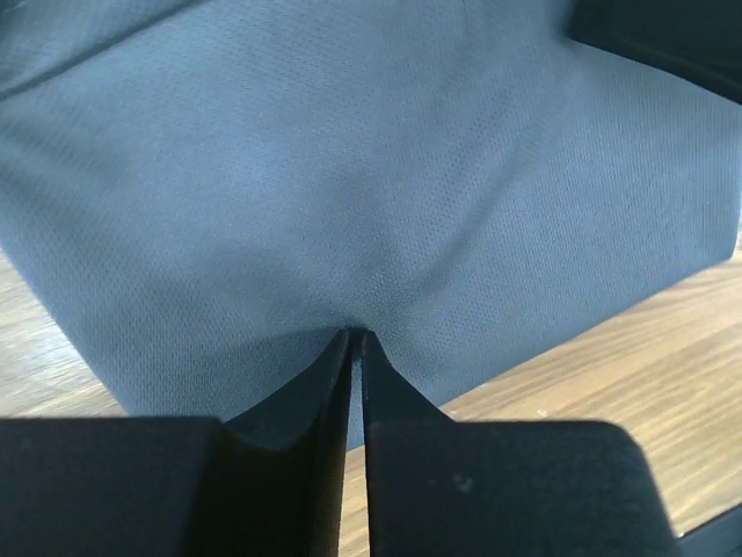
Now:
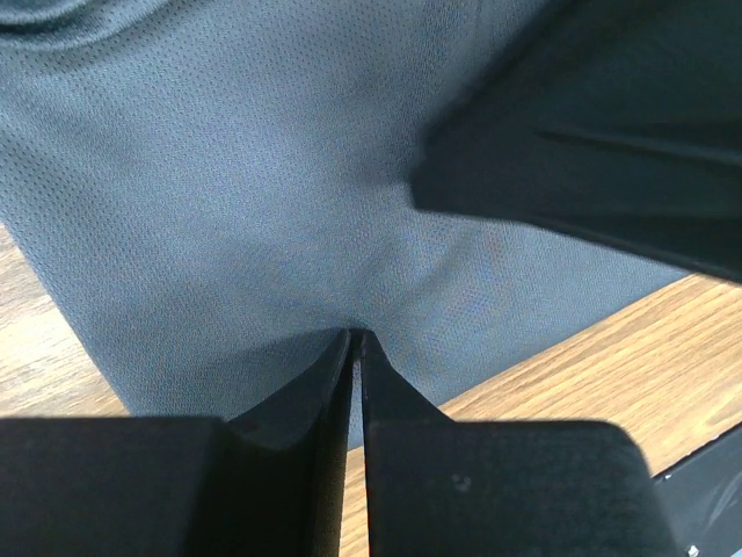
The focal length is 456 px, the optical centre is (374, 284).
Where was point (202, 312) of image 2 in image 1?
moved
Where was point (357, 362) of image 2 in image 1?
on the gripper
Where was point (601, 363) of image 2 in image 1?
hidden
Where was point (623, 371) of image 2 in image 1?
hidden
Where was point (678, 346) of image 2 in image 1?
hidden
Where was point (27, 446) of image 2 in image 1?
on the gripper
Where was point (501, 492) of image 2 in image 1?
on the gripper
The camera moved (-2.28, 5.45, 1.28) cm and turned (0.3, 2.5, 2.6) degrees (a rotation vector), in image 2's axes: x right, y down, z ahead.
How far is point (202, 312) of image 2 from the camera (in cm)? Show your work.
Match in image 1: it moved, so can't triangulate
Depth by eye ≈ 13.0 cm
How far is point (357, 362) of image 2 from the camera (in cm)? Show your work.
Match in image 1: it moves with the camera, so can't triangulate
Depth by eye ≈ 11.3 cm
